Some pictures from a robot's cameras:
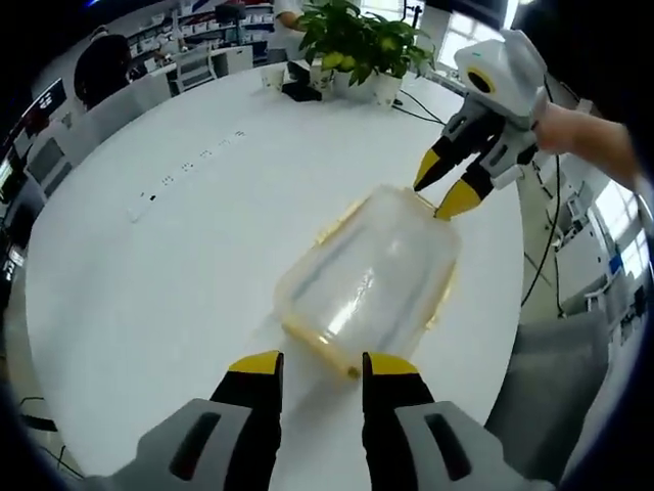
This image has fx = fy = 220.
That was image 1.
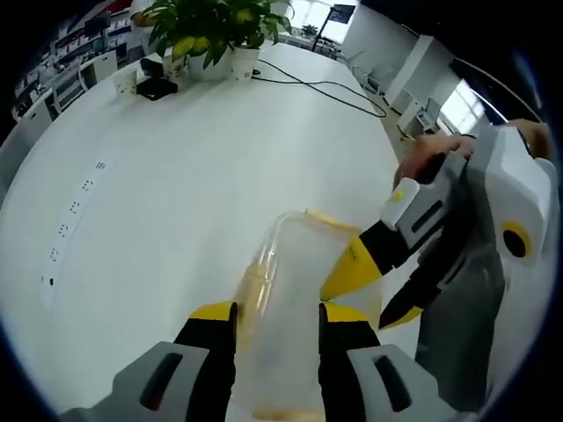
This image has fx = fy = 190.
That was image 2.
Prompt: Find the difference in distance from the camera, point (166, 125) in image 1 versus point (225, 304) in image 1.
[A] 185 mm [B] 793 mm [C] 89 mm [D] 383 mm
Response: A

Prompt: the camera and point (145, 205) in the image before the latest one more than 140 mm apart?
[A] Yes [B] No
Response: A

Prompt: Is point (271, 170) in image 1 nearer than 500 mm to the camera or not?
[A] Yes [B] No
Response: A

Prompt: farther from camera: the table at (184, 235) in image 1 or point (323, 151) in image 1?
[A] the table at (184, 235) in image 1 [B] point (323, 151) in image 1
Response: B

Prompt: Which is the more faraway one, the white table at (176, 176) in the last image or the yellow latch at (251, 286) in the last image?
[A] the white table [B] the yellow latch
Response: A

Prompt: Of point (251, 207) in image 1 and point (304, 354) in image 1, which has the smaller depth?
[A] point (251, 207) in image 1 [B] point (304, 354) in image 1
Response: B

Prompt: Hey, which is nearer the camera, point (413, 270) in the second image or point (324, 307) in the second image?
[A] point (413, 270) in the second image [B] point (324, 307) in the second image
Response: B

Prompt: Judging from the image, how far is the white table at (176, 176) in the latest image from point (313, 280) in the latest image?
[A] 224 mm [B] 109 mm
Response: A

